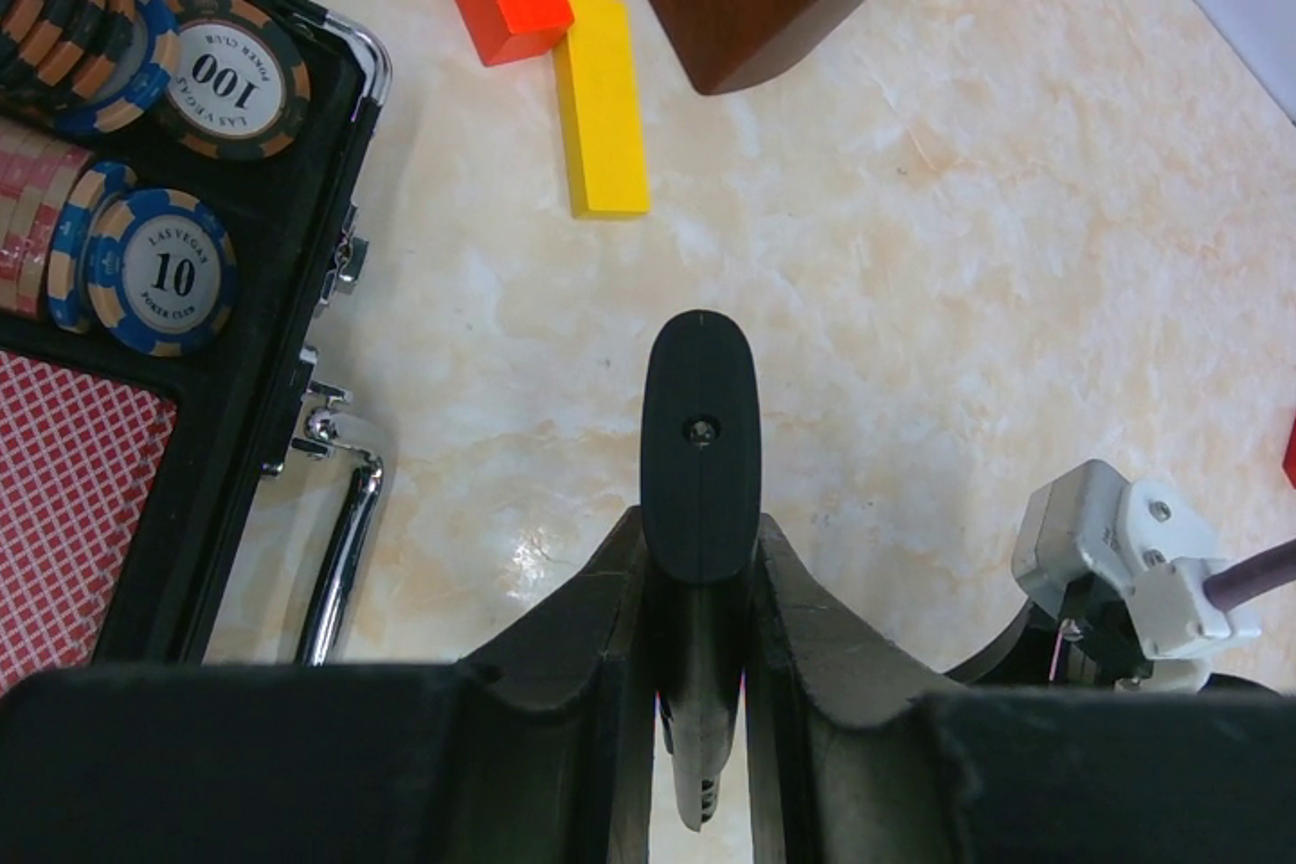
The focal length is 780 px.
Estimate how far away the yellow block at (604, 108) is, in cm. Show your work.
True size ~ 2.7 cm
Endpoints: (560, 114), (637, 105)
Size in the image = sqrt((637 - 560)**2 + (114 - 105)**2) = 78 px
Distance = focal length * true size / size in the image = 780 * 2.7 / 78 = 27.0 cm
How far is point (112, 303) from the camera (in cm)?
16.9
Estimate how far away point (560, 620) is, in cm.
9.4
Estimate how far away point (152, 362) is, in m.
0.183
